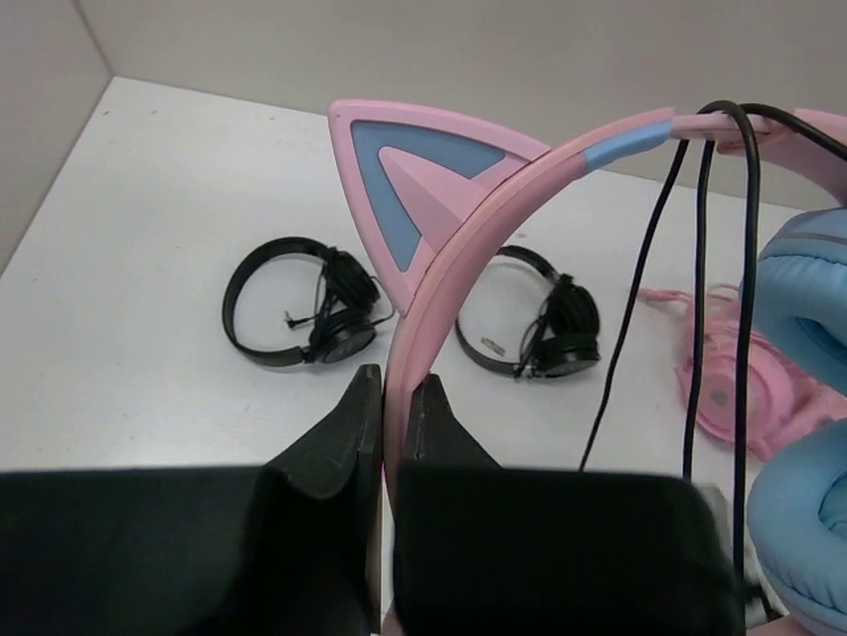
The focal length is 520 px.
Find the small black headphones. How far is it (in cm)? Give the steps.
Position in the image: (569, 312)
Opposite edges: (507, 374), (567, 274)
Size in pixels = sqrt((567 - 507)**2 + (374 - 274)**2) = 117 px
Real size ~ 13.6 cm
Distance = focal length * real size / size in pixels = 520 * 13.6 / 117 = 60.4 cm
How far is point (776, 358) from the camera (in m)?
0.54
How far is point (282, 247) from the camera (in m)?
0.59
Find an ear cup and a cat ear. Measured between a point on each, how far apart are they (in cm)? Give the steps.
Ear cup: at (339, 337), depth ~ 51.5 cm
Cat ear: at (418, 166), depth ~ 12.2 cm
Offset across the image ~ 9.6 cm
Depth offset = 51.5 - 12.2 = 39.3 cm
Distance = sqrt(offset across the image**2 + depth offset**2) = sqrt(9.6**2 + 39.3**2) = 40.5 cm
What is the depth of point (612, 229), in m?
0.71
